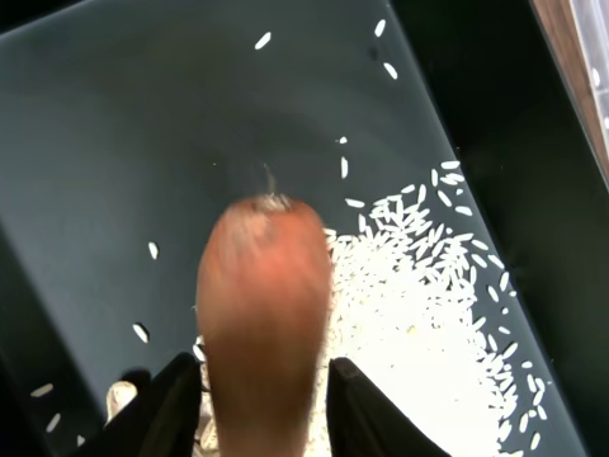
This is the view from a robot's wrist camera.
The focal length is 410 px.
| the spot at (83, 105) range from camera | 0.126 meters. |
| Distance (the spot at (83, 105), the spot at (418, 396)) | 0.149 meters. |
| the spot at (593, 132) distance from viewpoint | 0.158 meters. |
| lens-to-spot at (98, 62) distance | 0.127 meters. |
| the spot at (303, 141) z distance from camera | 0.140 meters. |
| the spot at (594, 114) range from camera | 0.160 meters. |
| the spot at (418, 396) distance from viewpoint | 0.148 meters. |
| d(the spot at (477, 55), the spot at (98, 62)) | 0.119 meters. |
